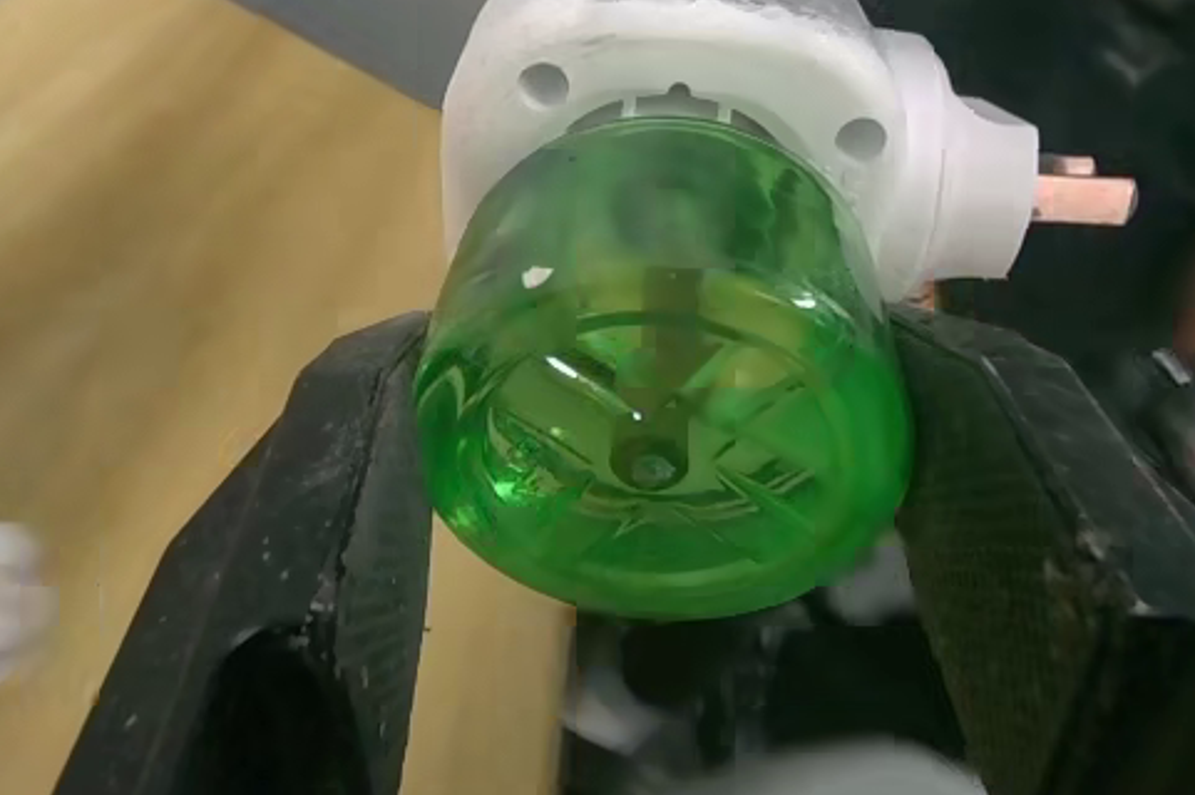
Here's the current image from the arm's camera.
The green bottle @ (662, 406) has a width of 1.6 inches.
